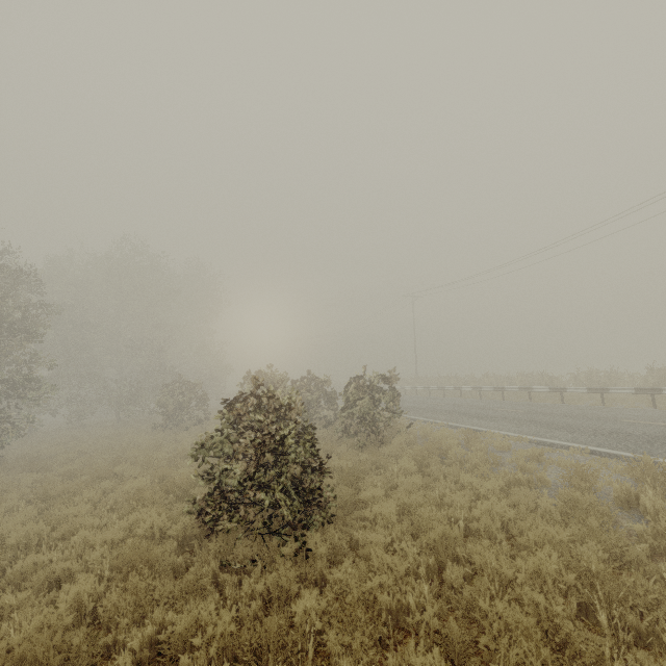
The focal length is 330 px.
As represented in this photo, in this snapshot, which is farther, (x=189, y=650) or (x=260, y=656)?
(x=189, y=650)

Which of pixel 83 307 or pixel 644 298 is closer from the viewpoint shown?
pixel 83 307

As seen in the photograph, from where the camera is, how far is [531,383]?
24.8 m

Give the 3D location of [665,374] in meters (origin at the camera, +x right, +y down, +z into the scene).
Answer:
(17.75, 2.19, 17.78)

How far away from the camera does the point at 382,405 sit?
2458 cm

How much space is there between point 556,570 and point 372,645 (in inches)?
93.0

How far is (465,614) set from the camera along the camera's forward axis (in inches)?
156

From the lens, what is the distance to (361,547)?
562cm

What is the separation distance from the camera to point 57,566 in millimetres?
5562

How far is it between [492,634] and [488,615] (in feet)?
0.84

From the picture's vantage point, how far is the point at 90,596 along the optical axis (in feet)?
15.3

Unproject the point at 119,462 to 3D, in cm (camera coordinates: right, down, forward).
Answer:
(-805, 488, 1254)

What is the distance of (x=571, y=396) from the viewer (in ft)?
62.7

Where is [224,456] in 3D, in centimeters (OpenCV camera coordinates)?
(-223, 253, 683)

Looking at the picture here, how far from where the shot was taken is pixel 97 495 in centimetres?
855

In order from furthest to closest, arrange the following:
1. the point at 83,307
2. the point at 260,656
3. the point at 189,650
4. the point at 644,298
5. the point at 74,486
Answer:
the point at 644,298
the point at 83,307
the point at 74,486
the point at 189,650
the point at 260,656

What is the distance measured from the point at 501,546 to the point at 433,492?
254cm

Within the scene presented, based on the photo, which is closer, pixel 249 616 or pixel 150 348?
pixel 249 616

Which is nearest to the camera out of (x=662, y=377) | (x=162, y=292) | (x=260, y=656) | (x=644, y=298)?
(x=260, y=656)

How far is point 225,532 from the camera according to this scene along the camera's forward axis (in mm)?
5559
